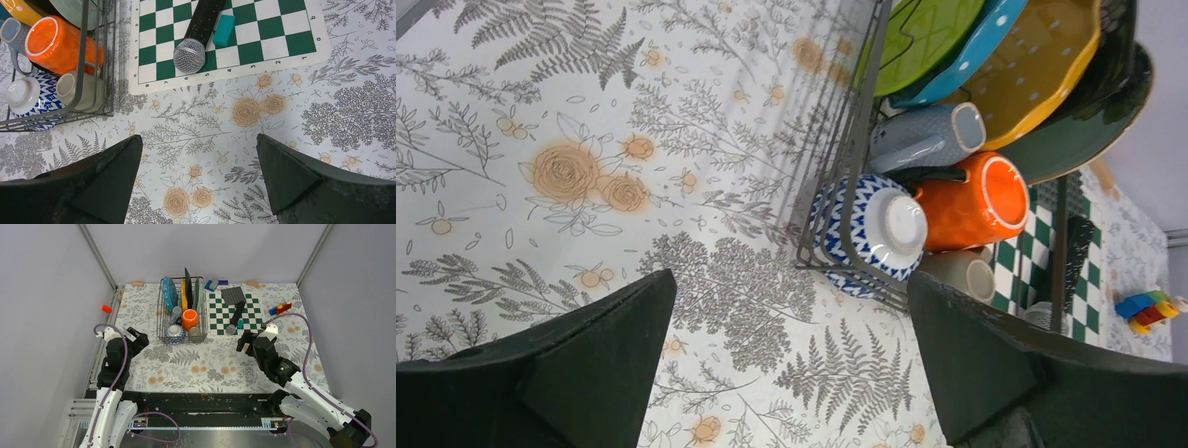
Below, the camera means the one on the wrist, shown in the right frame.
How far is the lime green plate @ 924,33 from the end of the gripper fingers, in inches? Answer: 12.6
